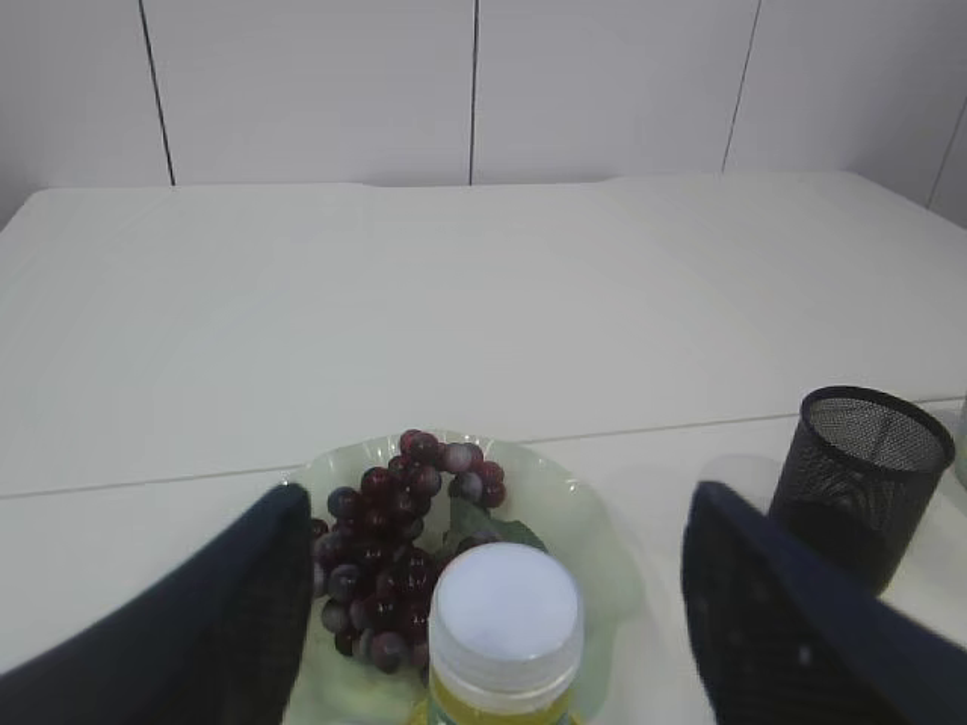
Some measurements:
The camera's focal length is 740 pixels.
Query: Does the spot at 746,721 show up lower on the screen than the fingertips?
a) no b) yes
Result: b) yes
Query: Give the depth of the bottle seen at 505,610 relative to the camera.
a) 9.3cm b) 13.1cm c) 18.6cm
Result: c) 18.6cm
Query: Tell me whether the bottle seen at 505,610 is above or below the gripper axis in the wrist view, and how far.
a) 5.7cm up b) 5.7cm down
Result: b) 5.7cm down
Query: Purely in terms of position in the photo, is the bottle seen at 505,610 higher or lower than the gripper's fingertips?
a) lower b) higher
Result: a) lower
